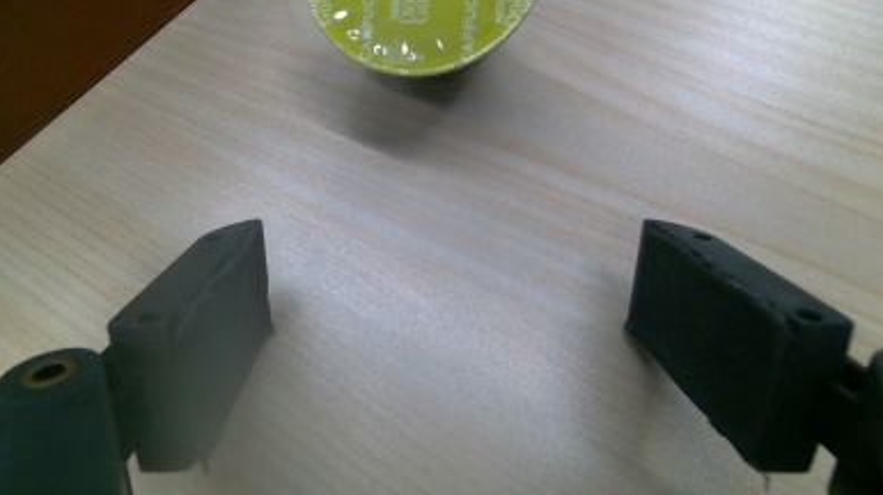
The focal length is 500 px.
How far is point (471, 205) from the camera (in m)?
0.118
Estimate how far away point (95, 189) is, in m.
0.121
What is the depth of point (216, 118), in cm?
13.0
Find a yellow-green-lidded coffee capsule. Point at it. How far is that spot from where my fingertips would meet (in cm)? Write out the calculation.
Where the fingertips would meet: pixel (446, 248), depth ≈ 11.2 cm
Yellow-green-lidded coffee capsule: pixel (416, 5), depth ≈ 10.3 cm
Forward = object depth - fingertip depth = 10.3 - 11.2 = -0.9 cm
Right of the fingertips ≈ -0.7 cm
Down from the fingertips ≈ -5.1 cm
Straight-line distance = √(forward² + right² + down²) = √((-0.9)² + (-0.7)² + (-5.1)²) = 5.2 cm
